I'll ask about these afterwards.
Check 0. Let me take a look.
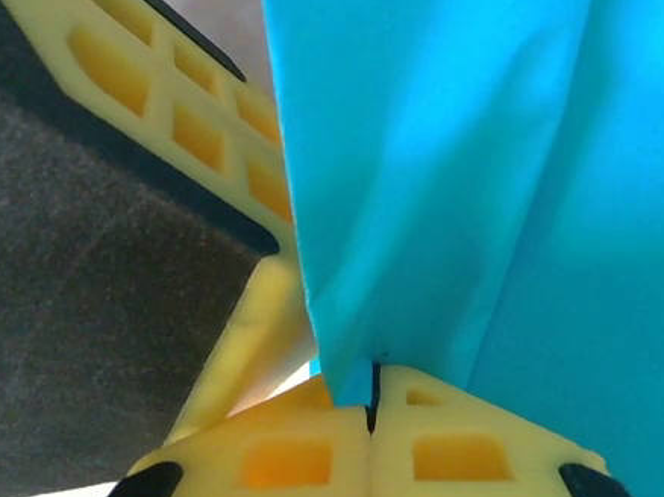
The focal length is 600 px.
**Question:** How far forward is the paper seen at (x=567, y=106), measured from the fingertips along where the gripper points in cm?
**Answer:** 0.9 cm

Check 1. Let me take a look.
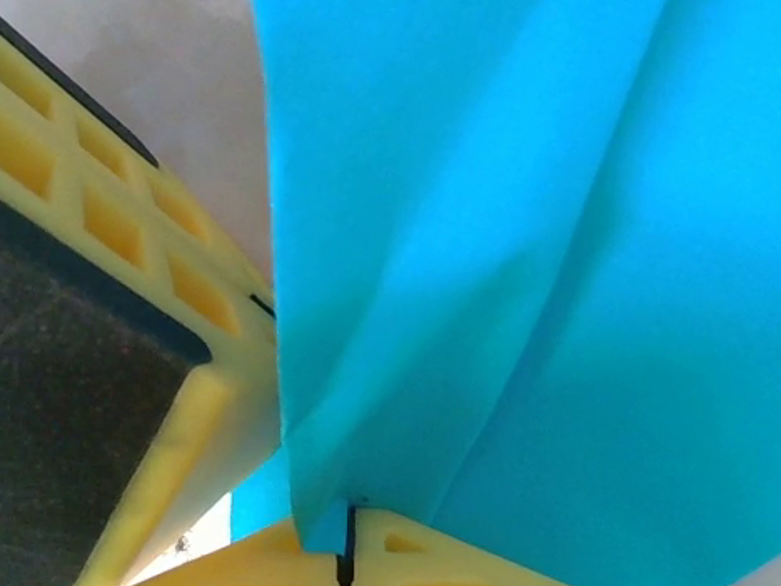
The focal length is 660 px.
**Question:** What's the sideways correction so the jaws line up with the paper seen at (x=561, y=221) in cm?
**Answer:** 2.7 cm to the right

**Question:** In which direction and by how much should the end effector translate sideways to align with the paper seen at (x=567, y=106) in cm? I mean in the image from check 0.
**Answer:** 2.7 cm to the right

